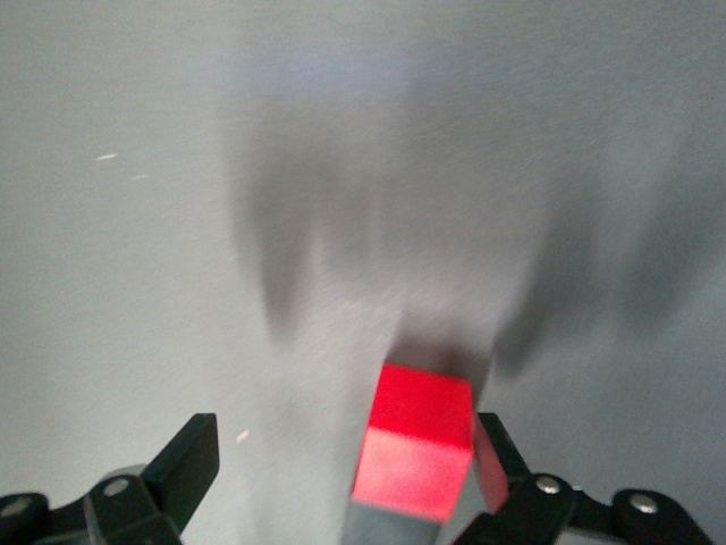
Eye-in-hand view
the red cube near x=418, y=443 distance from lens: 136 millimetres
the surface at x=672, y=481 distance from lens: 171 millimetres
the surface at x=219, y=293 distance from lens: 170 millimetres
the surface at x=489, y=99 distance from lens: 130 millimetres
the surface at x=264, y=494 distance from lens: 209 millimetres
